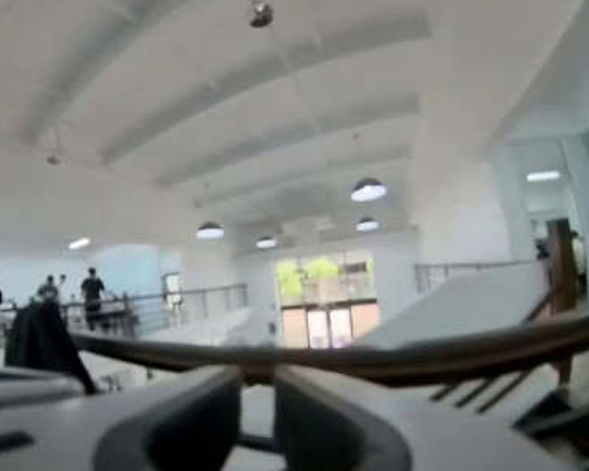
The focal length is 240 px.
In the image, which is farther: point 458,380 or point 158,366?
point 158,366

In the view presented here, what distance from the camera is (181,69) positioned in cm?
293.0

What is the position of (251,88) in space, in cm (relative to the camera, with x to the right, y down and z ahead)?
(-60.7, -231.1, 343.6)

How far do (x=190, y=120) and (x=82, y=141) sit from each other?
226.8 cm

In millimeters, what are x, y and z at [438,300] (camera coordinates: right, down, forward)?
(1228, 530, 1895)

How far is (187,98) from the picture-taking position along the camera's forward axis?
11.669 ft

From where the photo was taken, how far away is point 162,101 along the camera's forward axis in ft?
11.227

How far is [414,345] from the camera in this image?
43.6 centimetres

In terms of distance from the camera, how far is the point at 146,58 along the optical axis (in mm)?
2492

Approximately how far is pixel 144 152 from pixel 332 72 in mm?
4101

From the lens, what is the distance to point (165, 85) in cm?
311.9

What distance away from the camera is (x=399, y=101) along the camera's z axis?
4.387 metres

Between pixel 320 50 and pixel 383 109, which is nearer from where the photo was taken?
pixel 320 50

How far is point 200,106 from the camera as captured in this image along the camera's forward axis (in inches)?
142.90

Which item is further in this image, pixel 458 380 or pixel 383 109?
pixel 383 109

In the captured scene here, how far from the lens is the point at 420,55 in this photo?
3205 millimetres

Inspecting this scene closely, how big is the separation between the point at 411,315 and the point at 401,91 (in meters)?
4.109

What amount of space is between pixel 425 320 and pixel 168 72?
4.382 m

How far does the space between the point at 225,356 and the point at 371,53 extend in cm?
426.8

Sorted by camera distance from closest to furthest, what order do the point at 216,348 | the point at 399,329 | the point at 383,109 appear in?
1. the point at 216,348
2. the point at 399,329
3. the point at 383,109

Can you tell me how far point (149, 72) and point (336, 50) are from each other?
270.6 cm

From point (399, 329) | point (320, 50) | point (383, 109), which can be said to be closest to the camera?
point (399, 329)

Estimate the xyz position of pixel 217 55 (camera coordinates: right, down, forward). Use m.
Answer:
(-0.994, -2.605, 2.901)
